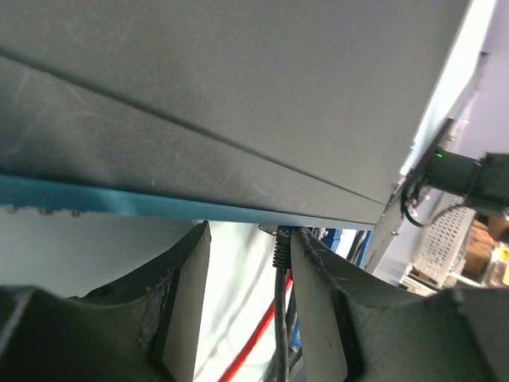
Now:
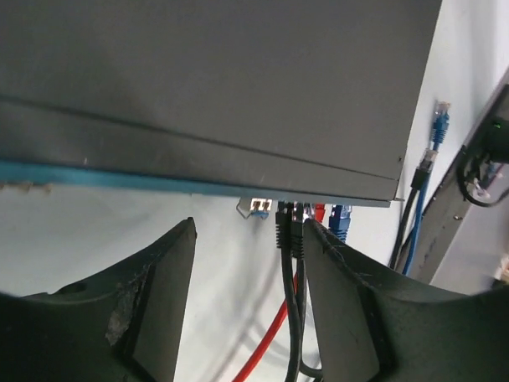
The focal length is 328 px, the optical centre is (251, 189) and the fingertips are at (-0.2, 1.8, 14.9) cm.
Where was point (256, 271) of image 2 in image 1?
[239, 284]
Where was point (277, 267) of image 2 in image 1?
[257, 279]
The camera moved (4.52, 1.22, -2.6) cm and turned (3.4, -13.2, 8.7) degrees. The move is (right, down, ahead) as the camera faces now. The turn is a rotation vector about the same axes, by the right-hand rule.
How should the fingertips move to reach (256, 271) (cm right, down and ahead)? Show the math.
Match in image 1: (239, 284)
Lens distortion: small
With the camera's turn undone = (239, 284) rotated by (-3.4, 13.2, -8.7) degrees = (332, 303)
Shift in x = 332 − 256 = 76 px
Pixels from centre = 332 − 251 = 81 px
Depth = (focal length × move right − pixels from centre × move ahead) ÷ shift = (328 × 4.52 − 81 × (-2.6)) ÷ 76 = (1482.56 − (-210.6)) ÷ 76 = 1693.16 ÷ 76 = 22.3 cm
Right of the camera = (x − centre x) × depth ÷ focal length = (256 − 251) × 22.3 ÷ 328 = 0.3 cm
Down from the camera = (y − centre y) × depth ÷ focal length = (271 − 189) × 22.3 ÷ 328 = 5.6 cm
Offset = (right, down, depth) − fingertips = (0.3, 5.6, 22.3) − (-0.2, 1.8, 14.9) = (0.5, 3.8, 7.4) cm
Between the fingers? no
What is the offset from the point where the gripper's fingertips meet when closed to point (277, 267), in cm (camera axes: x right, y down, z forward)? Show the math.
Match in image 1: (257, 279)
Lens distortion: small
With the camera's turn undone = (257, 279) rotated by (-3.4, 13.2, -8.7) degrees = (351, 296)
Shift in x = 351 − 277 = 74 px
Pixels from centre = 351 − 251 = 100 px
Depth = (focal length × move right − pixels from centre × move ahead) ÷ shift = (328 × 4.52 − 100 × (-2.6)) ÷ 74 = (1482.56 − (-260)) ÷ 74 = 1742.56 ÷ 74 = 23.5 cm
Right of the camera = (x − centre x) × depth ÷ focal length = (277 − 251) × 23.5 ÷ 328 = 1.9 cm
Down from the camera = (y − centre y) × depth ÷ focal length = (267 − 189) × 23.5 ÷ 328 = 5.6 cm
Offset = (right, down, depth) − fingertips = (1.9, 5.6, 23.5) − (-0.2, 1.8, 14.9) = (2.1, 3.8, 8.6) cm
Between the fingers? no
